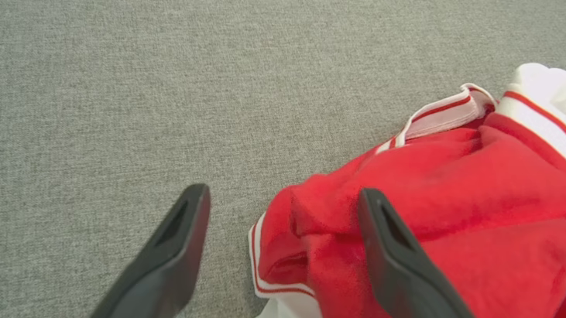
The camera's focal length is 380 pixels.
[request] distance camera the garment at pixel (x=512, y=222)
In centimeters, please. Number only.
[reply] 12.3
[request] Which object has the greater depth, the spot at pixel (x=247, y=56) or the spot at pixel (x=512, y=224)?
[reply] spot at pixel (x=247, y=56)
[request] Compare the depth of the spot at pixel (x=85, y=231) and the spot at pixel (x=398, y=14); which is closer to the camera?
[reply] spot at pixel (x=85, y=231)
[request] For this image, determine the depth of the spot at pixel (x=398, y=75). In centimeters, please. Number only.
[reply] 25.5
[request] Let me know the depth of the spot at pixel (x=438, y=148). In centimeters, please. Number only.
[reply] 14.9
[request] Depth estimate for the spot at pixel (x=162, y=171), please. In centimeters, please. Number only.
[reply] 18.7
